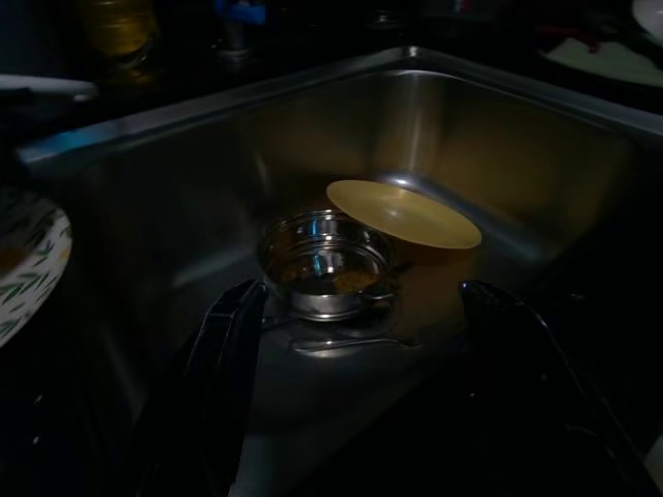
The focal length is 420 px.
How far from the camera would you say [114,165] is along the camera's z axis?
39.9cm

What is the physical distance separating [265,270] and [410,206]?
261 mm

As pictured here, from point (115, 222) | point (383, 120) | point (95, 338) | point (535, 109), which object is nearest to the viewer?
point (95, 338)

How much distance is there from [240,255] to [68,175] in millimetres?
224

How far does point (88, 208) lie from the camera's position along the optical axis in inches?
14.54

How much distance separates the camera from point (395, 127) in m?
0.60

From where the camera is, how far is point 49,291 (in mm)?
202

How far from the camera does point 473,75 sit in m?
0.55

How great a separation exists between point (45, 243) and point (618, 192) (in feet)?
1.69

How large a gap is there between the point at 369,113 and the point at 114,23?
1.040 ft

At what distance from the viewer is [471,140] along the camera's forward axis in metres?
0.57

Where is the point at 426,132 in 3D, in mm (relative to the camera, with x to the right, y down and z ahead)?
(137, -162, 599)

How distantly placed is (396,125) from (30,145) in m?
0.43

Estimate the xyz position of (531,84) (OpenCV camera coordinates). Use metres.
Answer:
(0.246, -0.196, 0.506)

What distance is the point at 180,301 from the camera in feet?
1.57

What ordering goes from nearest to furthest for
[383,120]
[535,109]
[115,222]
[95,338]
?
[95,338], [115,222], [535,109], [383,120]

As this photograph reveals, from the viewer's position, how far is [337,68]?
0.54 meters

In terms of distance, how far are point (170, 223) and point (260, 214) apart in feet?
0.42

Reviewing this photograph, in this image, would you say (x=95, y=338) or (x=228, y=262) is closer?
(x=95, y=338)

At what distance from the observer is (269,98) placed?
494 millimetres

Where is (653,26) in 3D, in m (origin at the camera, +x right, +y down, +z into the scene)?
(0.413, -0.279, 0.530)

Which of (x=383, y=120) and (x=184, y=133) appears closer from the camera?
(x=184, y=133)
